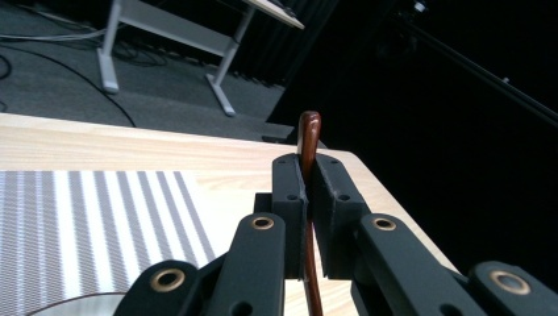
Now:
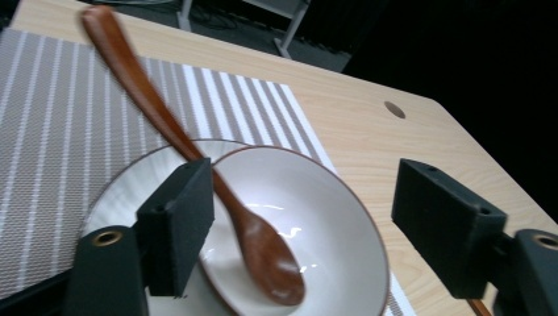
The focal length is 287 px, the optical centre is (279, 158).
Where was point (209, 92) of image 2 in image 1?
[87, 205]
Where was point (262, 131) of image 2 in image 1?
[151, 244]
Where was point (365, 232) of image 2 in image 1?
out of view
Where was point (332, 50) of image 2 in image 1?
[265, 84]
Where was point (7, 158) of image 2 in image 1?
out of view
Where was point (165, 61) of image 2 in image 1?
[28, 171]
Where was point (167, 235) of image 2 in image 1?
on the gripper
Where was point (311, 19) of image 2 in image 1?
[243, 55]
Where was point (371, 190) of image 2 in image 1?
hidden
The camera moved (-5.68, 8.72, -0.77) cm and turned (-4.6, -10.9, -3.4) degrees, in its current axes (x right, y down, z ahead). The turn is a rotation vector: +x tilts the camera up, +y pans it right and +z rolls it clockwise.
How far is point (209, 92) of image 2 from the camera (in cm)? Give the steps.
Match in image 1: (87, 205)
Lens distortion: small
With the camera's turn undone = (87, 205) rotated by (4.6, 10.9, 3.4) degrees = (158, 169)
Disparity in y = 169 - 92 = 77 px
Pixels from centre = 169 - 158 = 11 px
Depth = (focal length * move down - pixels from centre * move ahead) / disparity = (287 * 8.72 - 11 * (-0.77)) / 77 = (2502.64 - (-8.47)) / 77 = 2511.11 / 77 = 32.6 cm
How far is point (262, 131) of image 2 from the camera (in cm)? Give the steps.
Match in image 1: (151, 244)
Lens distortion: small
With the camera's turn undone = (151, 244) rotated by (4.6, 10.9, 3.4) degrees = (210, 209)
Disparity in y = 209 - 131 = 78 px
Pixels from centre = 209 - 158 = 51 px
Depth = (focal length * move down - pixels from centre * move ahead) / disparity = (287 * 8.72 - 51 * (-0.77)) / 78 = (2502.64 - (-39.27)) / 78 = 2541.91 / 78 = 32.6 cm
